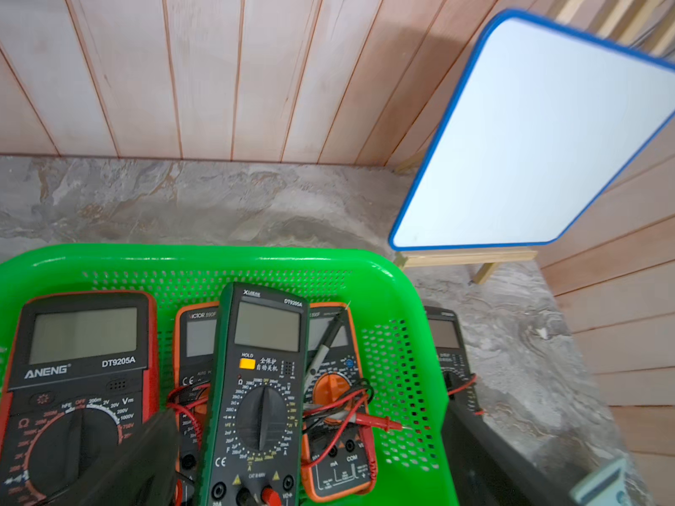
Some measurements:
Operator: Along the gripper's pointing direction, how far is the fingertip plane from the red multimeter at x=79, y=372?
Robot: 78mm
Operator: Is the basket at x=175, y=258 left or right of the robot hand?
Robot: left
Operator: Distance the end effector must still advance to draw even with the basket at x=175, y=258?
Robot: 150mm
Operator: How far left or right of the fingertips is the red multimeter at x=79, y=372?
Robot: left: 158mm
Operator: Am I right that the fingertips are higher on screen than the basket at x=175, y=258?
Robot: no
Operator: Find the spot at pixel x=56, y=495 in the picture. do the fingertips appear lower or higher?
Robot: higher
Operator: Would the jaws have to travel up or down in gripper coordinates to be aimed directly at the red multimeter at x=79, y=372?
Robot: down
